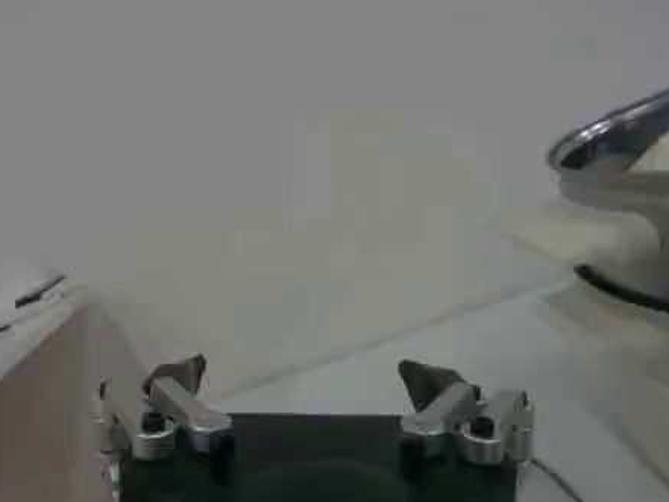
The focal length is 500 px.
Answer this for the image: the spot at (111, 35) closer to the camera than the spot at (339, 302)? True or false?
True

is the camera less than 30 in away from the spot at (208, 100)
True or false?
True

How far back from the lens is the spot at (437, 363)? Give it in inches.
22.8

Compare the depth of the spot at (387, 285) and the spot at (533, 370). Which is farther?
spot at (387, 285)

